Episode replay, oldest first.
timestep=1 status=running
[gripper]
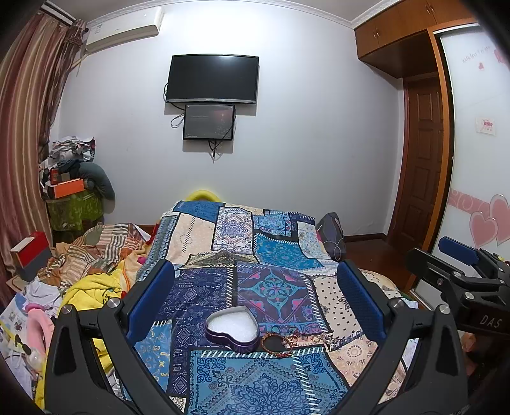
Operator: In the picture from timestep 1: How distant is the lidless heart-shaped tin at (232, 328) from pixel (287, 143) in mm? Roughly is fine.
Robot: They're about 1552 mm apart.
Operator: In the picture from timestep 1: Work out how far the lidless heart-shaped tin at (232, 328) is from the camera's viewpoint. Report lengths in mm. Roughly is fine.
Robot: Close to 309 mm.
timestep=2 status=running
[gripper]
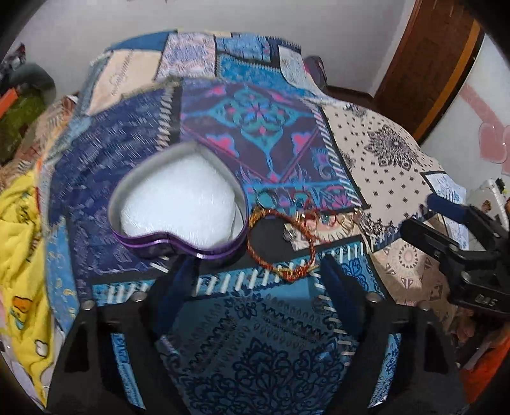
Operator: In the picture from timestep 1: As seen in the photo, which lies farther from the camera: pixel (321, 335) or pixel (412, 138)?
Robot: It's pixel (412, 138).
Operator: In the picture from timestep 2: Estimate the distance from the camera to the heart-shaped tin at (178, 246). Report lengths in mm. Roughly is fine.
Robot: About 118 mm from the camera.
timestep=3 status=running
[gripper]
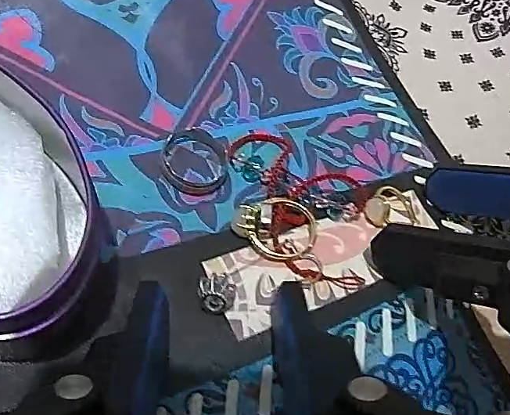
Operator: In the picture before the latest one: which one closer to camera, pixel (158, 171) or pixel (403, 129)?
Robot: Pretty sure it's pixel (158, 171).
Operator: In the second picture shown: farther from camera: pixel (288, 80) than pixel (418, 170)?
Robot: yes
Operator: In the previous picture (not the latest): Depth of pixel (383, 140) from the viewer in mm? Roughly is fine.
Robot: About 250 mm.
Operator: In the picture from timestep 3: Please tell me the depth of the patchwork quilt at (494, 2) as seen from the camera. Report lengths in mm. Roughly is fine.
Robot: Depth: 217 mm.
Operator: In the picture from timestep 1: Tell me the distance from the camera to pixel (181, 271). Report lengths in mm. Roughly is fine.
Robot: Looks like 490 mm.
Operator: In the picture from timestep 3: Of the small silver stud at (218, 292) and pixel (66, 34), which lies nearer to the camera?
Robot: The small silver stud at (218, 292) is in front.
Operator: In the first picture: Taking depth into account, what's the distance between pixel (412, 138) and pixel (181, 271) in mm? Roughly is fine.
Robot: ~2419 mm
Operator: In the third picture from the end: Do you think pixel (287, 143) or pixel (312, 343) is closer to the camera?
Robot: I'd say pixel (312, 343).
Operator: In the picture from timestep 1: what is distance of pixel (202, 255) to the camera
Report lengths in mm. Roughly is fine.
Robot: Approximately 673 mm.
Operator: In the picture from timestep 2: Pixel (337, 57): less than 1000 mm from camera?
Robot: no
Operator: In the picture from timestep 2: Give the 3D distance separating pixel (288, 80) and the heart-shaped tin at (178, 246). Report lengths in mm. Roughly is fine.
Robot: Around 620 mm.
